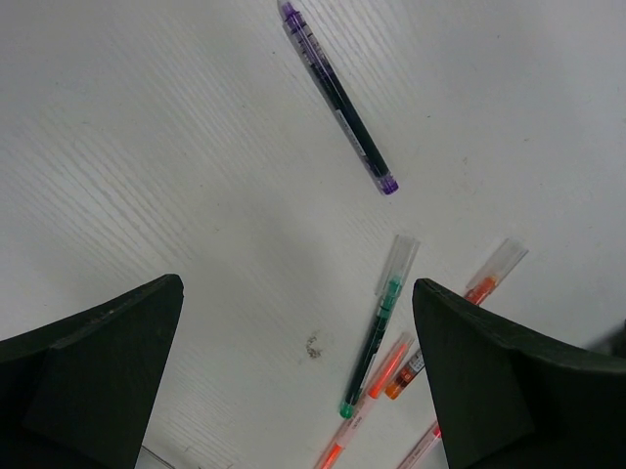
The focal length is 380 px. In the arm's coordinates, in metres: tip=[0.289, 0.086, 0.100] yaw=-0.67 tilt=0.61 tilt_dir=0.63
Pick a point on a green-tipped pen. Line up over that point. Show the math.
Green-tipped pen: pixel (377, 343)
Going straight down, the gripper lands at: (273, 227)
Offset right in the picture ~ 0.068 m
Offset up in the picture ~ -0.083 m
Picture right, in the arm's axes = (cos(yaw), sin(yaw)) = (cos(-0.67), sin(-0.67)) = (0.784, -0.621)
Picture up, in the arm's axes = (-sin(yaw), cos(yaw)) = (0.621, 0.784)
Move = offset right * picture right + offset up * picture up = 0.068 * (0.784, -0.621) + (-0.083) * (0.621, 0.784) = (0.002, -0.107) m
Target = tip + move = (0.289, 0.086) + (0.002, -0.107) = (0.291, -0.021) m
Length of the move = sqrt(0.002**2 + (-0.107)**2) = 0.107 m
Lined up before moving (within 0.02 m)? 0.107 >= 0.02, so no
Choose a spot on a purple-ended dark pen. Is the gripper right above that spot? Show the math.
Purple-ended dark pen: pixel (337, 98)
Going straight down, the gripper lands at: (273, 227)
Offset right in the picture ~ 0.036 m
Offset up in the picture ~ 0.073 m
Picture right, in the arm's axes = (cos(yaw), sin(yaw)) = (cos(-0.67), sin(-0.67)) = (0.784, -0.621)
Picture up, in the arm's axes = (-sin(yaw), cos(yaw)) = (0.621, 0.784)
Move = offset right * picture right + offset up * picture up = 0.036 * (0.784, -0.621) + 0.073 * (0.621, 0.784) = (0.074, 0.035) m
Target = tip + move = (0.289, 0.086) + (0.074, 0.035) = (0.363, 0.121) m
Length of the move = sqrt(0.074**2 + 0.035**2) = 0.082 m
Lined up (within 0.02 m)? 0.082 >= 0.02, so no
